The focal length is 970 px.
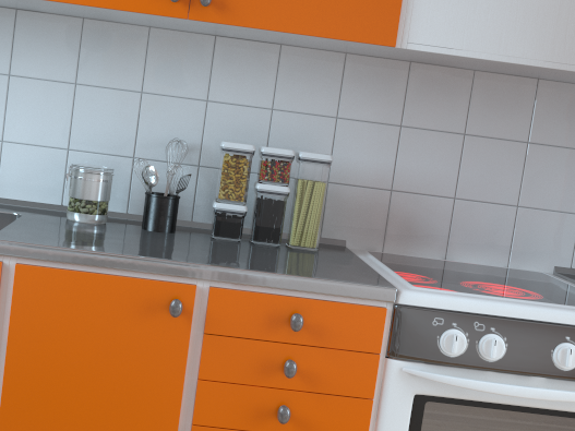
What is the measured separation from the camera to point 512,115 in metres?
2.84

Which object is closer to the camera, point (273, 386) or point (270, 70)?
point (273, 386)

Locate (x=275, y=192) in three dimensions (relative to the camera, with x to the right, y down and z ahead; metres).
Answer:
(-0.03, -0.06, 2.57)

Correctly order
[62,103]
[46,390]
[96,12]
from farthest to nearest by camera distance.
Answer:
1. [62,103]
2. [96,12]
3. [46,390]

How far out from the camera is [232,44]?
2726mm

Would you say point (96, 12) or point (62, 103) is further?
point (62, 103)

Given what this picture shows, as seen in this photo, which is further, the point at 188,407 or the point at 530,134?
the point at 530,134

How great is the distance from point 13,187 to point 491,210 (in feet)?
4.52

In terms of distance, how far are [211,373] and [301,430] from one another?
242 mm

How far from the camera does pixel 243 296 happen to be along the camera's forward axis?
6.98 ft

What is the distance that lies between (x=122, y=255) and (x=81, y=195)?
0.49 metres

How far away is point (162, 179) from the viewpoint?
274 cm

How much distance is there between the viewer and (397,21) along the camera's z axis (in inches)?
94.9

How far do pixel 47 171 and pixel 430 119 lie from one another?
1.10m

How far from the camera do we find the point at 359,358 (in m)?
2.17

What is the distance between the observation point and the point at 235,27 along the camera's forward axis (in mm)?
2426

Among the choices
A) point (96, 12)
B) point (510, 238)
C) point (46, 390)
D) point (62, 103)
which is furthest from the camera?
point (510, 238)

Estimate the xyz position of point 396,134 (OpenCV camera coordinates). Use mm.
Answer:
(311, -232, 2807)

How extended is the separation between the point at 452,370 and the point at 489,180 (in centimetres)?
82

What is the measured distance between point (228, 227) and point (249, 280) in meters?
0.47

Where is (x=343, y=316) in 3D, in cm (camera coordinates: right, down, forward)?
(12, 22, 216)

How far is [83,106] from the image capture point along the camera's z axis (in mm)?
2697

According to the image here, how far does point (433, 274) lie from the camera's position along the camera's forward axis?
2482 mm
